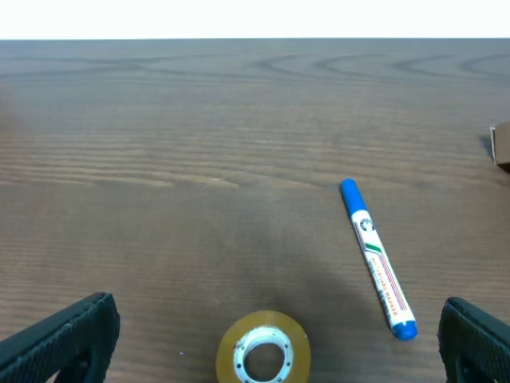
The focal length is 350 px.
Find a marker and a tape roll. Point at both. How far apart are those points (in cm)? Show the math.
Marker: pixel (392, 297), depth ≈ 23.1 cm
Tape roll: pixel (262, 328), depth ≈ 21.6 cm
Offset in the image plane ≈ 8.8 cm
Depth offset = 23.1 − 21.6 = 1.5 cm
Straight-line distance = √(offset in the image plane² + depth offset²) = √(8.8² + 1.5²) = 8.9 cm
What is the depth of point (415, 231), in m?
0.286
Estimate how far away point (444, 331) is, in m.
0.092
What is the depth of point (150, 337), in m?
0.229
